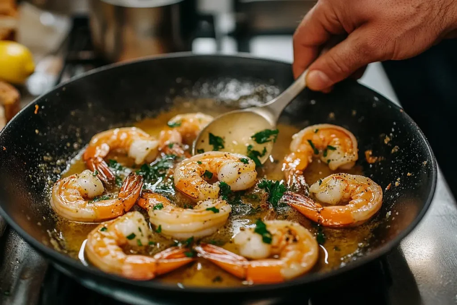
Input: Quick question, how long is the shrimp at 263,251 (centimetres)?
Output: 6.6 cm
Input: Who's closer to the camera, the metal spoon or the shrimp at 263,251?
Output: the shrimp
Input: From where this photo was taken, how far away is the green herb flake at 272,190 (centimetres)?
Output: 45.3 cm
